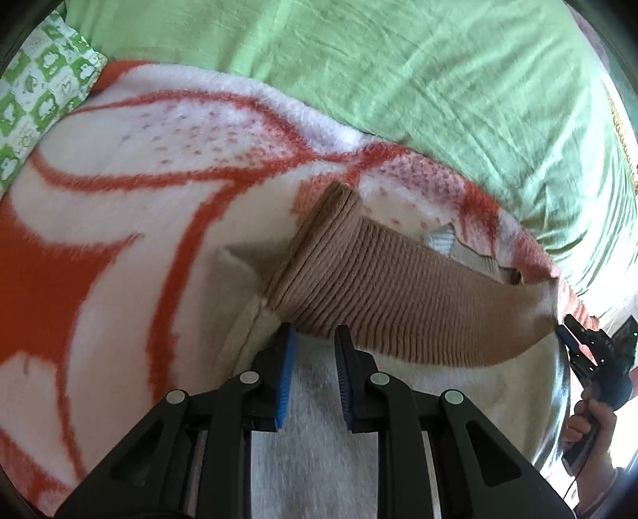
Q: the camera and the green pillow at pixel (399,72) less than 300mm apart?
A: Yep
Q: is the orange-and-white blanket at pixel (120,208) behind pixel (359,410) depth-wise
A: Yep
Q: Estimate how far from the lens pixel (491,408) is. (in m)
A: Roughly 0.136m
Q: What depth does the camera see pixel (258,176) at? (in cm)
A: Roughly 17.0cm
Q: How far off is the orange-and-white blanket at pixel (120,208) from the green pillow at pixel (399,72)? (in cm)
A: Roughly 23.6cm
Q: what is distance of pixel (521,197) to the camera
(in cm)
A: Roughly 20.0cm
